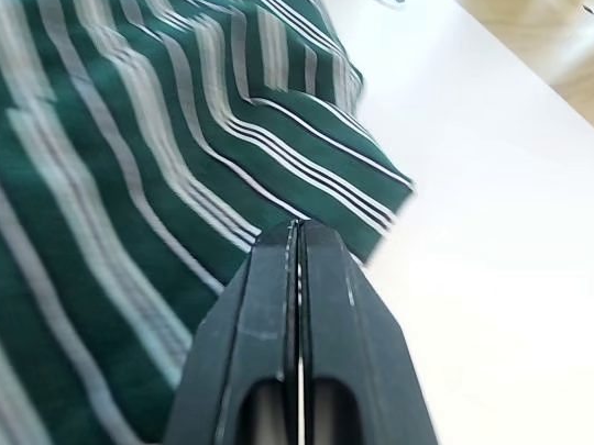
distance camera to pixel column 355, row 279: 68 mm.
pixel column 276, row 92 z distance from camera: 156 mm.
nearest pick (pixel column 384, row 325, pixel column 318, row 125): Pixel column 384, row 325.
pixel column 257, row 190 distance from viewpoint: 127 mm.
